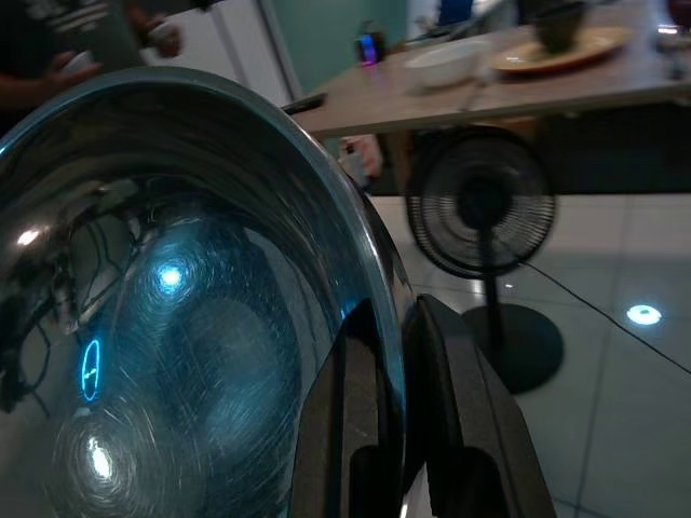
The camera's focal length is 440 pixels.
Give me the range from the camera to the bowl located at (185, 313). I'd estimate 0.149 metres.
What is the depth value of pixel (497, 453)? It's roughly 0.064 metres from the lens.
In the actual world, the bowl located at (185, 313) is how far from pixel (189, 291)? 0.007 metres
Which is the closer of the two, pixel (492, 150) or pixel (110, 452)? The closer one is pixel (110, 452).
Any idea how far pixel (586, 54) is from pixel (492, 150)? Somewhere around 0.214 metres.
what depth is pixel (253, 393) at Around 0.133 metres.
